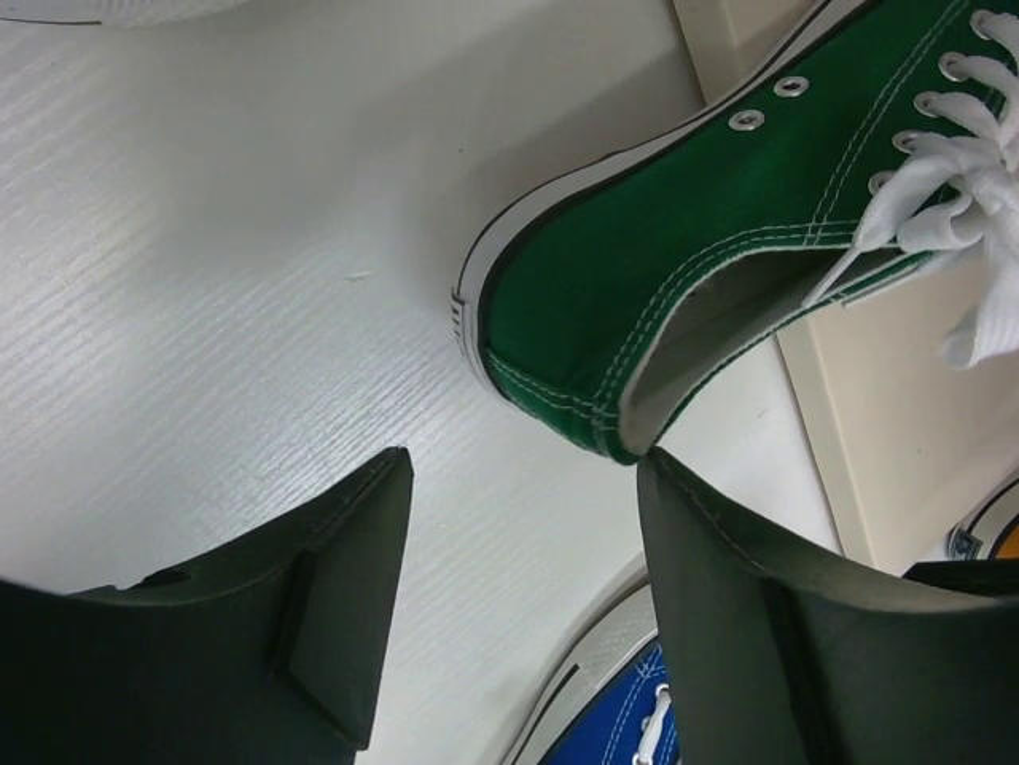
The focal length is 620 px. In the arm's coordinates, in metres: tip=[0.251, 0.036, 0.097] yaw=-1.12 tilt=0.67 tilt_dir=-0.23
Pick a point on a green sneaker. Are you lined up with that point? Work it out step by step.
Green sneaker: at (607, 295)
Spot straight below the gripper: (418, 361)
Error right in the image ≈ 0.024 m
Error up in the image ≈ 0.038 m
Image right, in the arm's axes = (cos(yaw), sin(yaw)) = (cos(-1.12), sin(-1.12)) = (0.436, -0.900)
Image up, in the arm's axes = (-sin(yaw), cos(yaw)) = (0.900, 0.436)
Move = error right × image right + error up × image up = 0.024 × (0.436, -0.900) + 0.038 × (0.900, 0.436) = (0.045, -0.005) m
Target = tip + move = (0.251, 0.036) + (0.045, -0.005) = (0.296, 0.031) m
Distance to move = √(0.045² + (-0.005)²) = 0.045 m
Lined up (within 0.02 m)? 0.045 ≥ 0.02, so no
